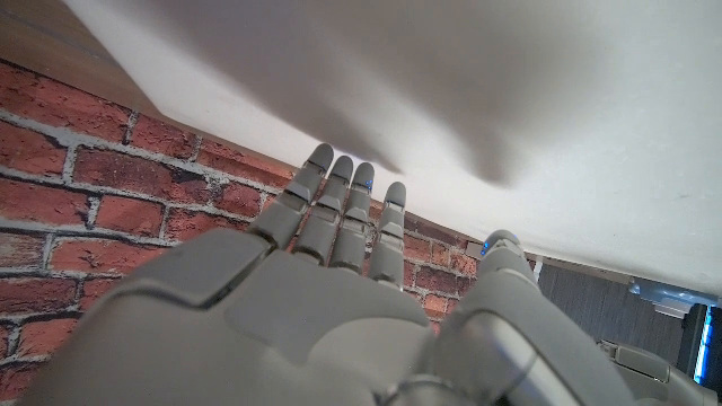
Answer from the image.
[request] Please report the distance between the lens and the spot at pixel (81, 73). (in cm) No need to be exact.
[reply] 29 cm
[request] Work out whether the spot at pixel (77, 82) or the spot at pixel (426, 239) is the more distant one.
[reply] the spot at pixel (426, 239)
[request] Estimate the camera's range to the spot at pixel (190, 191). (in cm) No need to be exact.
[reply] 50 cm
